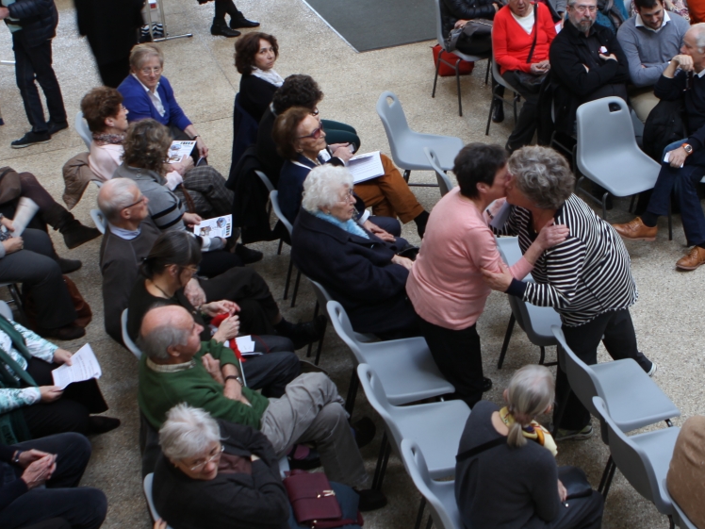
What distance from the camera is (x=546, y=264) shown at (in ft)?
14.6

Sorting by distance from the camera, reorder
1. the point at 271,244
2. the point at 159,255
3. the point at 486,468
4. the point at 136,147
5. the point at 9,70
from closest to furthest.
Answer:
the point at 486,468
the point at 159,255
the point at 136,147
the point at 271,244
the point at 9,70

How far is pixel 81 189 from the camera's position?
6.05m

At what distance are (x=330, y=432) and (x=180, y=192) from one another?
1934 millimetres

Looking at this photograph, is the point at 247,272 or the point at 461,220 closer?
the point at 461,220

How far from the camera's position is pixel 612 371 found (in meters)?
4.51

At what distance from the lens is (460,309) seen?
176 inches

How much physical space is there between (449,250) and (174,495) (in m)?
1.50

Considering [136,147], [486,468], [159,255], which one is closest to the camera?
[486,468]

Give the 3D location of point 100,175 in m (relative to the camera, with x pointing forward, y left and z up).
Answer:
(5.54, 1.27, 0.46)

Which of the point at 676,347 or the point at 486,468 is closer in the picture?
the point at 486,468

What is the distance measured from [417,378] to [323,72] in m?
4.67

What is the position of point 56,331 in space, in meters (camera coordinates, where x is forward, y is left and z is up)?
(5.70, 1.50, -0.33)

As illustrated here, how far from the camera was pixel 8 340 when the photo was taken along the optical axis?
182 inches

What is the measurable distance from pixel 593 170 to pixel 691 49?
92 cm

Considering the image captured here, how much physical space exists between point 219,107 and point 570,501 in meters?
5.28

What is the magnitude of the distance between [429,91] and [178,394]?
195 inches

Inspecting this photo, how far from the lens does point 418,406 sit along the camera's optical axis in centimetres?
448

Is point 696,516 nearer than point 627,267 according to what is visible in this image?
Yes

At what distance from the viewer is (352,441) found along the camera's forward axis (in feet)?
14.7

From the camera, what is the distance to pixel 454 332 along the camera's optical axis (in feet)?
14.9

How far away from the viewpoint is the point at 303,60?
8.97 meters

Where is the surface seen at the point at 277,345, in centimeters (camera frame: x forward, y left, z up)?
(491, 33, -36)
